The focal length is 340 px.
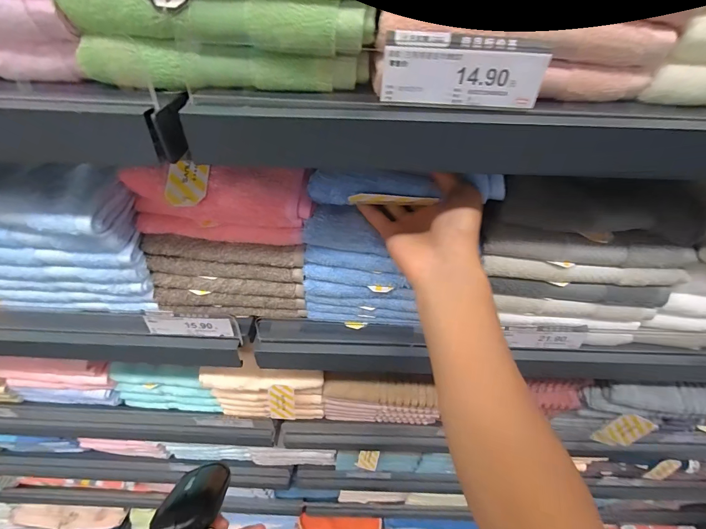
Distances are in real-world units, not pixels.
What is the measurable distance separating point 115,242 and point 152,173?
0.081 meters

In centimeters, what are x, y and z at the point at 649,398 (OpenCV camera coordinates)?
(41.0, 18.6, 47.3)

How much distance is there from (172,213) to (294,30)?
24.2cm

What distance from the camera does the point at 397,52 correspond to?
20.6cm

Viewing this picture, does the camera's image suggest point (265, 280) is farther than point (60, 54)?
Yes

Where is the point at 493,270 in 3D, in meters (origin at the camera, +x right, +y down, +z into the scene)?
(0.146, 0.007, 0.354)

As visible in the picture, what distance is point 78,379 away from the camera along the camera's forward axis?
1.818 ft

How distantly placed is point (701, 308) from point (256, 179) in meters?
0.507

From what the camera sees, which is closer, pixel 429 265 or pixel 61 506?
pixel 429 265

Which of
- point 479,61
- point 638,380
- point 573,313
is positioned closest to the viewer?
point 479,61

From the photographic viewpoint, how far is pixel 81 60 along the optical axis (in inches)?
9.05

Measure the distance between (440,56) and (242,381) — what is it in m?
0.470

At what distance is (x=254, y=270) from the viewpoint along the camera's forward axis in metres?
0.394

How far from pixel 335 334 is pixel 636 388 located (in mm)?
424

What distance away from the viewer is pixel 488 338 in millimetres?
269

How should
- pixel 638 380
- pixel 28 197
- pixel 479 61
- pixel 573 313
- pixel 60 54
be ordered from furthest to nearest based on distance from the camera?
pixel 638 380
pixel 573 313
pixel 28 197
pixel 60 54
pixel 479 61

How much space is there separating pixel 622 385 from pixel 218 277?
1.816 feet

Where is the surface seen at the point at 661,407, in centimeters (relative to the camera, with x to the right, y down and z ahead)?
(43.0, 20.0, 47.6)

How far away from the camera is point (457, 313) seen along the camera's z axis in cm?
27.2

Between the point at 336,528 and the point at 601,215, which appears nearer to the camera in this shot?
the point at 601,215

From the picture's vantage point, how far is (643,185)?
0.308 m

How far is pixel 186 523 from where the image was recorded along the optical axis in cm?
32.1

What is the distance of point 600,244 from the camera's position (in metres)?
0.341
